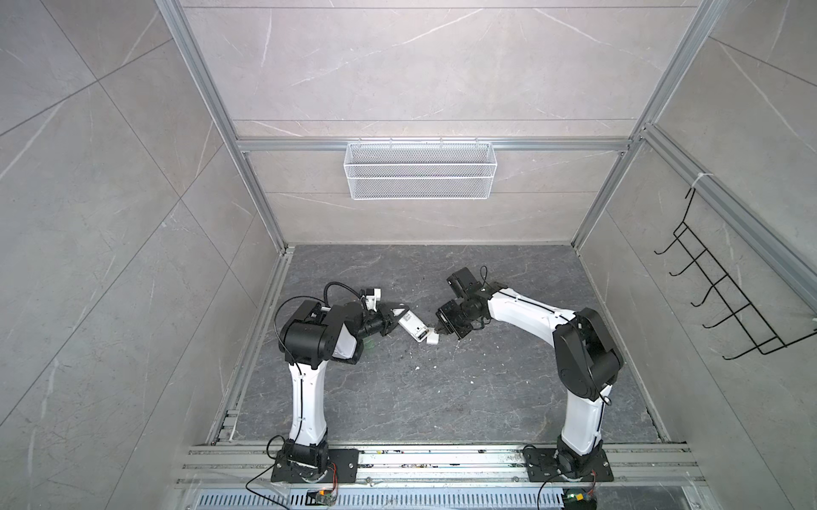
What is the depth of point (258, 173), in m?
1.02
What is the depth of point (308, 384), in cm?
60.0
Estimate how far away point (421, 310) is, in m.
1.04
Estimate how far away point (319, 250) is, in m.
1.22
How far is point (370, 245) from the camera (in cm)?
122.8
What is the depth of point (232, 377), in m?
0.95
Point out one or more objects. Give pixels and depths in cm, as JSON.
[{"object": "white wire mesh basket", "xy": [369, 176], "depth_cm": 95.5}, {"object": "aluminium front rail", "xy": [638, 464], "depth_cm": 76.6}, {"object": "black wire hook rack", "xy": [709, 267], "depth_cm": 73.0}]
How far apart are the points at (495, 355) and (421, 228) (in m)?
0.54
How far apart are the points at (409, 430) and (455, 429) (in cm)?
11.7
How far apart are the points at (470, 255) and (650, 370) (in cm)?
66.1
